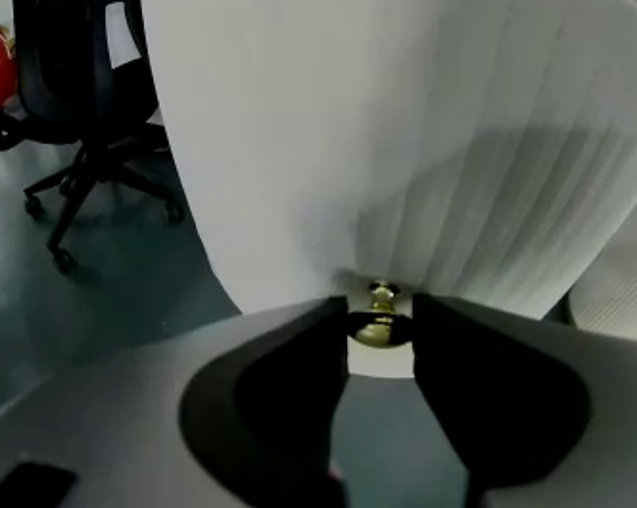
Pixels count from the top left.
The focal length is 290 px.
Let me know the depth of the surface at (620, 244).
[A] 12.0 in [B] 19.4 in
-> B
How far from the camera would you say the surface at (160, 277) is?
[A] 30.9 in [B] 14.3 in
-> A
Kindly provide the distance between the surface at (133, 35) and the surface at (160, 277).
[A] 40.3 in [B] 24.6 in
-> B
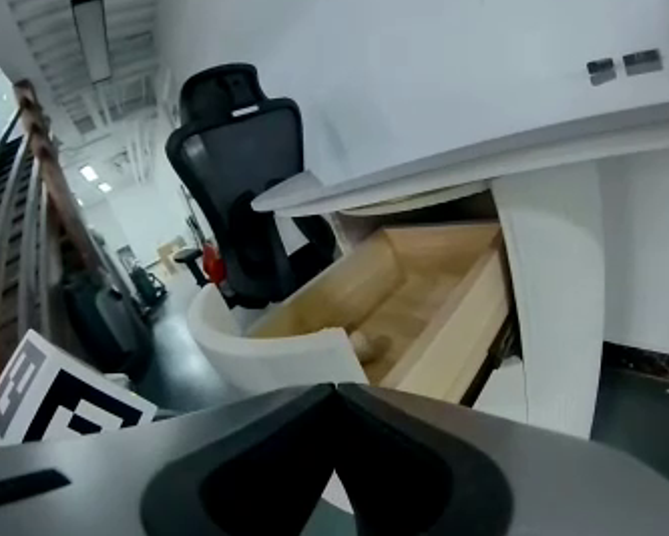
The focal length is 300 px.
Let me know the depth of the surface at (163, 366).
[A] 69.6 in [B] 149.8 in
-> A
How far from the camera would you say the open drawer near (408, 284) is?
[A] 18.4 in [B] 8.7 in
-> A
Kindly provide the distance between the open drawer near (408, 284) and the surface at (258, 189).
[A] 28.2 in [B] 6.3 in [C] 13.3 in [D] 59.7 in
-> A
